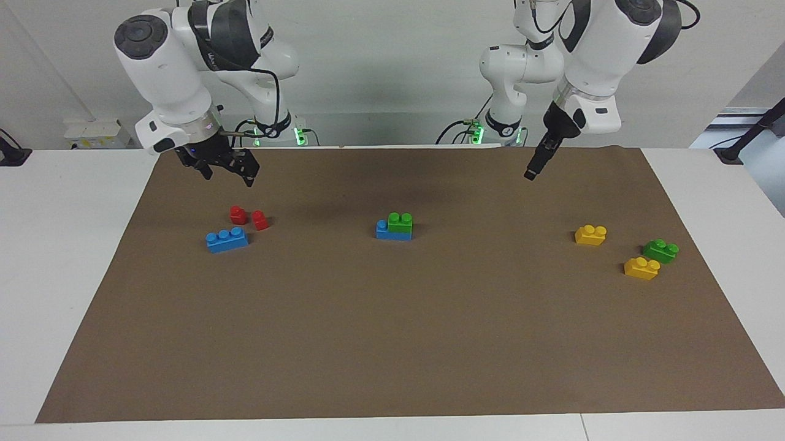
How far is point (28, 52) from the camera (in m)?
1.559
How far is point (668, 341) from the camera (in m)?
0.886
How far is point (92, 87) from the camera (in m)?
1.701
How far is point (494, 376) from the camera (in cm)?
83.4
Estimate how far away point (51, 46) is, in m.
1.544
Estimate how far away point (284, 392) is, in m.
0.809
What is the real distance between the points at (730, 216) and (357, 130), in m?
1.549
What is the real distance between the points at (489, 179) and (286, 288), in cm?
68.2
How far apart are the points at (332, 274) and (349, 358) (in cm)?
21.7
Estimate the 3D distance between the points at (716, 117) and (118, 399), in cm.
280.7
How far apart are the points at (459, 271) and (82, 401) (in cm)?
88.2
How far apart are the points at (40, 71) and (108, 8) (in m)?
0.485
